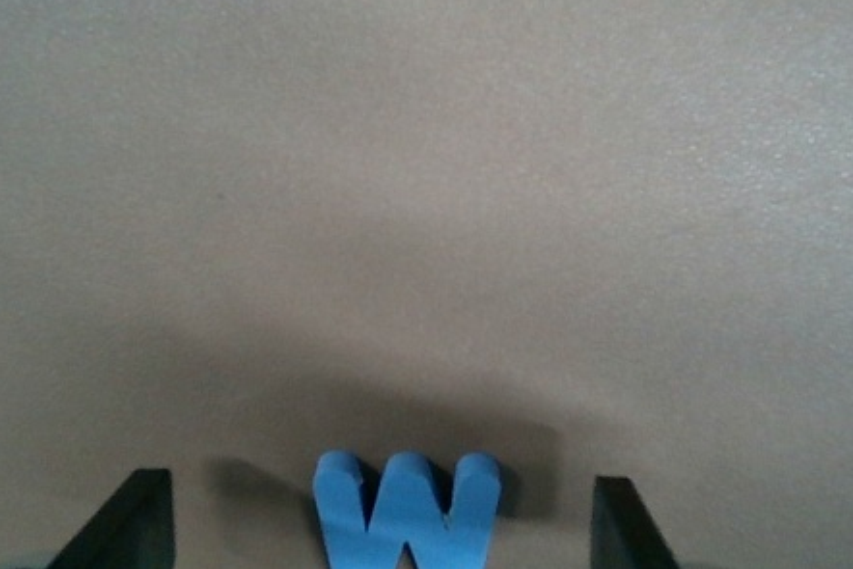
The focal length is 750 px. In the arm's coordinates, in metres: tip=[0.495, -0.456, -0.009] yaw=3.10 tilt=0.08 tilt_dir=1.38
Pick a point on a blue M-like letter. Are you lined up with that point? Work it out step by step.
Blue M-like letter: pixel (448, 542)
Where the gripper would land: (383, 514)
Offset right in the image ≈ 0.014 m
Offset up in the image ≈ -0.001 m
Image right, in the arm's axes = (cos(yaw), sin(yaw)) = (cos(3.10), sin(3.10)) = (-0.999, 0.042)
Image up, in the arm's axes = (-sin(yaw), cos(yaw)) = (-0.042, -0.999)
Move = offset right * image right + offset up * image up = 0.014 * (-0.999, 0.042) + (-0.001) * (-0.042, -0.999) = (-0.014, 0.002) m
Target = tip + move = (0.495, -0.456) + (-0.014, 0.002) = (0.481, -0.454) m
Length of the move = sqrt((-0.014)^2 + 0.002^2) = 0.014 m
Lined up (within 0.02 m)? 0.014 < 0.02, so yes
